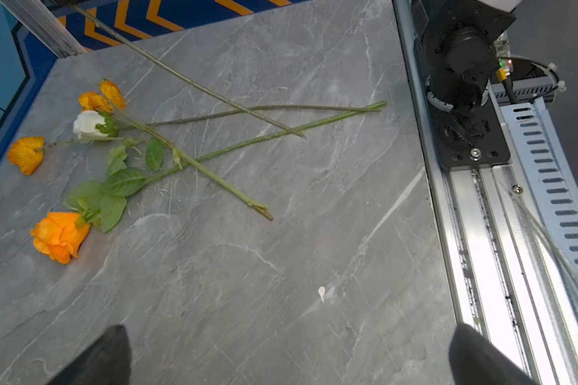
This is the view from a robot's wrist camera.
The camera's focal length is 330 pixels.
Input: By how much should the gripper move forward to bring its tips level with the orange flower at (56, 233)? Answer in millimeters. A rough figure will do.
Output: Approximately 273 millimetres
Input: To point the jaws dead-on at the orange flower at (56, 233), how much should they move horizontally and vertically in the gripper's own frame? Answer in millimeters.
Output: 292 millimetres to the left, 182 millimetres down
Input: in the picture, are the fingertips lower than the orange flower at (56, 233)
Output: Yes
